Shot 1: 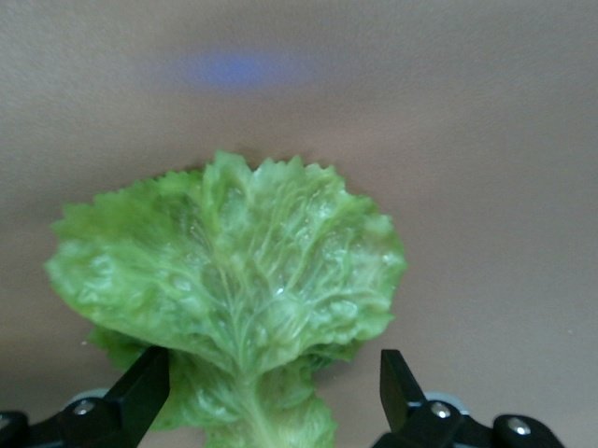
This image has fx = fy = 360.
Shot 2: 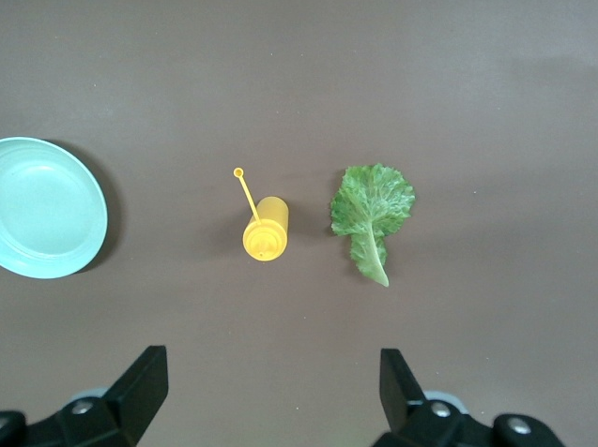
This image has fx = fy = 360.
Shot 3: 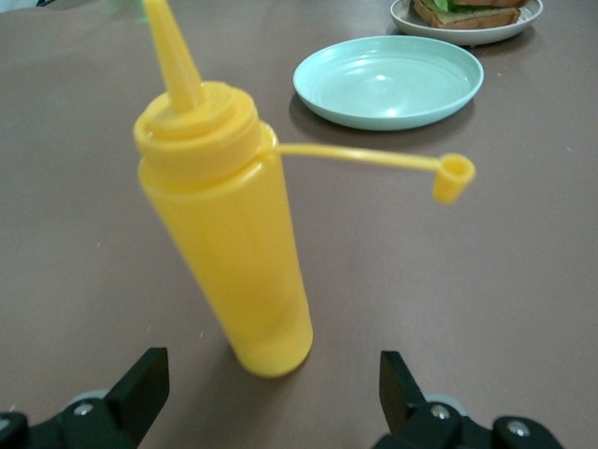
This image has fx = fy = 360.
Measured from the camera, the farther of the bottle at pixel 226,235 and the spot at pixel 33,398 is the spot at pixel 33,398.
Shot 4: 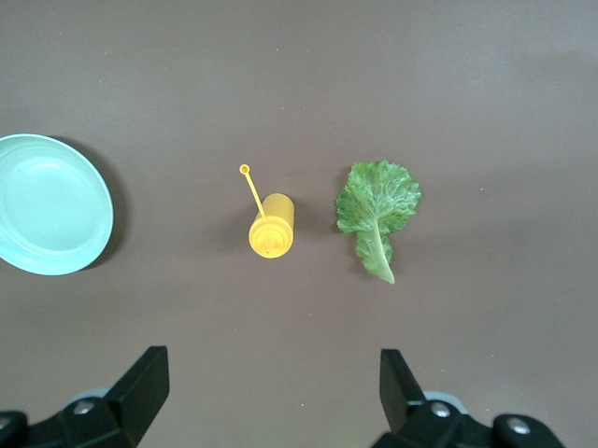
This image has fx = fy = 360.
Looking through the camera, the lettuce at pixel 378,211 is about 50.2 cm away.
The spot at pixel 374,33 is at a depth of 46.4 cm.
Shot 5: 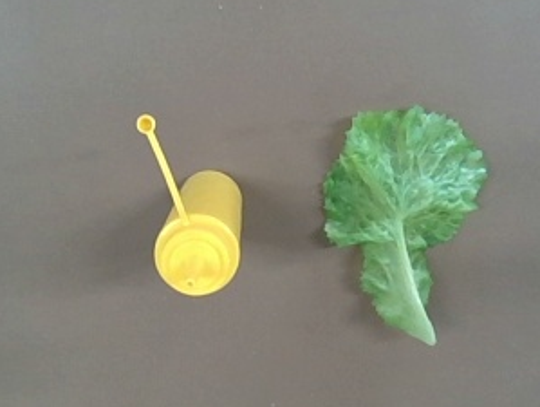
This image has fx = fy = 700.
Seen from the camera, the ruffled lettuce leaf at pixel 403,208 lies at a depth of 50.6 cm.
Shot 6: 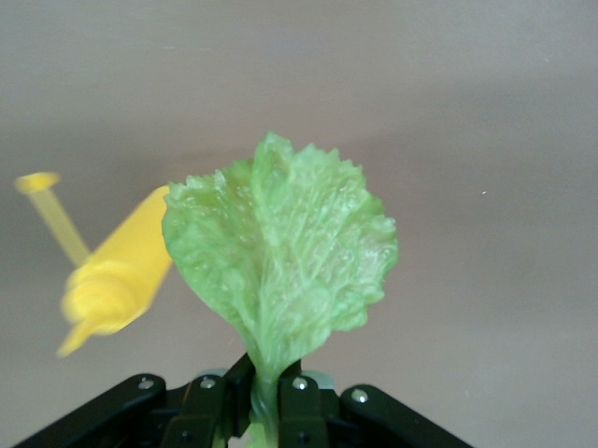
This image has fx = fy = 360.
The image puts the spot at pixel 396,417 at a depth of 9.9 cm.
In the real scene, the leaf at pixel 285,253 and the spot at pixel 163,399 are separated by 6.6 cm, point to point.
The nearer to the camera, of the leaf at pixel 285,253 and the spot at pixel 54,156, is the leaf at pixel 285,253.
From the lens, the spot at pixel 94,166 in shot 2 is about 50.8 cm away.
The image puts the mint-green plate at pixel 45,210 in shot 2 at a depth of 51.6 cm.
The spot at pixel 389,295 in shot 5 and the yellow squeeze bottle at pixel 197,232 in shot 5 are 19.5 cm apart.
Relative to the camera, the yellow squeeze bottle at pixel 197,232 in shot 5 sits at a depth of 37.5 cm.
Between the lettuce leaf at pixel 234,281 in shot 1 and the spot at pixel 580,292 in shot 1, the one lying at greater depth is the spot at pixel 580,292 in shot 1.
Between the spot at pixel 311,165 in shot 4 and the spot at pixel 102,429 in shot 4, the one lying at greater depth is the spot at pixel 311,165 in shot 4.
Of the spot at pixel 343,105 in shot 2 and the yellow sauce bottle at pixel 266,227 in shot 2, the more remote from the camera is the spot at pixel 343,105 in shot 2.
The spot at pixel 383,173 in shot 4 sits 50.0 cm from the camera.
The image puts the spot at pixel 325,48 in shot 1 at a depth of 10.8 cm.
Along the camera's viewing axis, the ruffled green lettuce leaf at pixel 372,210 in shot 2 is 50.6 cm out.
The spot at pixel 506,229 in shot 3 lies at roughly 25.5 cm from the camera.
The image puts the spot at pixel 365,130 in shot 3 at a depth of 35.6 cm.
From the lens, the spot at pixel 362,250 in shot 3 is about 25.6 cm away.
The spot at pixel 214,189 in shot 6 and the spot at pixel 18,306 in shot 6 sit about 39.2 cm from each other.
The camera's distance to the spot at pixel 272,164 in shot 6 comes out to 14.5 cm.
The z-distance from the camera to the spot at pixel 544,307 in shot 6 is 40.4 cm.
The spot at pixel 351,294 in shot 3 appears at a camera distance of 23.2 cm.
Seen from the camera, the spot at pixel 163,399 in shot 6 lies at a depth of 10.7 cm.
